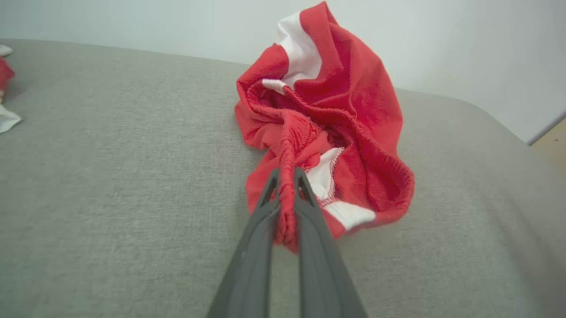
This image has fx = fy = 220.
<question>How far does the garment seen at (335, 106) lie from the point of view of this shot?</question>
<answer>170 mm</answer>
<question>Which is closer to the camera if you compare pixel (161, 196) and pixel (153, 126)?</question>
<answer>pixel (161, 196)</answer>
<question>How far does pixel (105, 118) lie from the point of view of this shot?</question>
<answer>188 mm</answer>
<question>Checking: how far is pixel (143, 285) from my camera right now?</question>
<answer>119 mm</answer>
